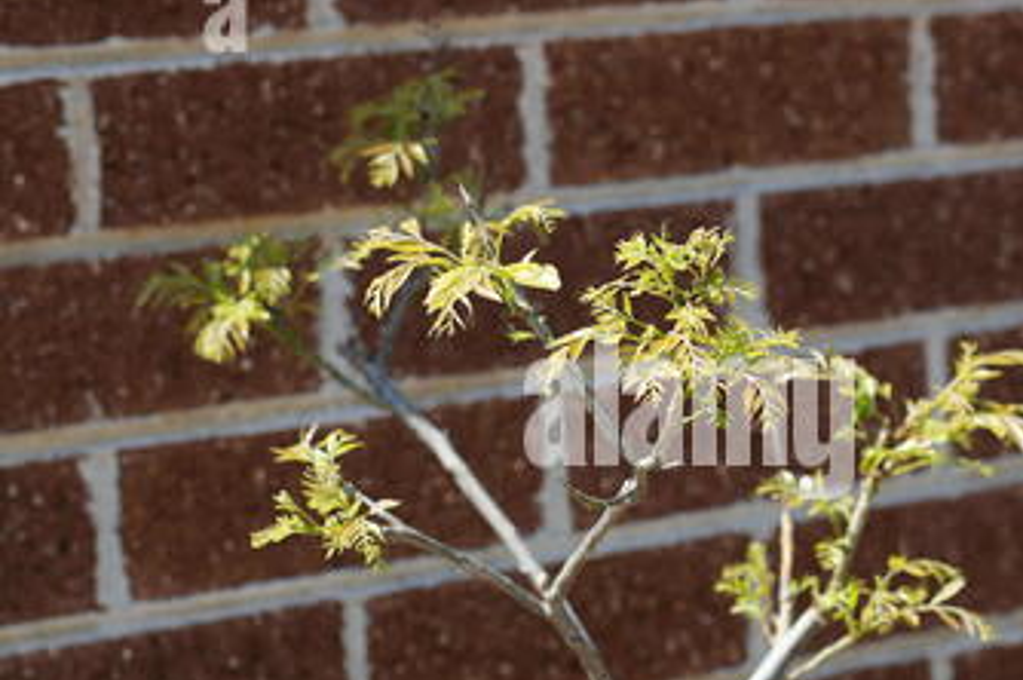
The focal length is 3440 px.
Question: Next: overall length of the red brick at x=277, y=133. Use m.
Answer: 0.19 m.

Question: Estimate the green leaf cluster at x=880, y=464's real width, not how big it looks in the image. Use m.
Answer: 0.12 m.

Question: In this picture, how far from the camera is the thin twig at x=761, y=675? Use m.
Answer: 1.38 m.

